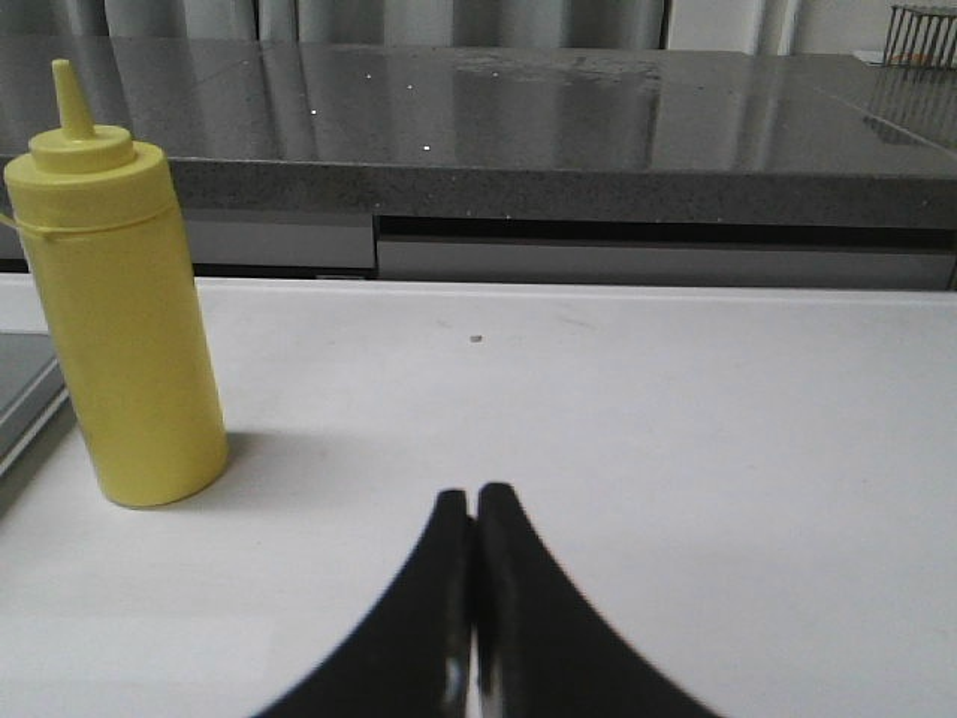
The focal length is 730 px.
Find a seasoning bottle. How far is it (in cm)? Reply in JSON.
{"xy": [121, 299], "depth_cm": 30.4}
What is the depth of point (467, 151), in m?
0.574
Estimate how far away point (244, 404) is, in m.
0.435
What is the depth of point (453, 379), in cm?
46.2
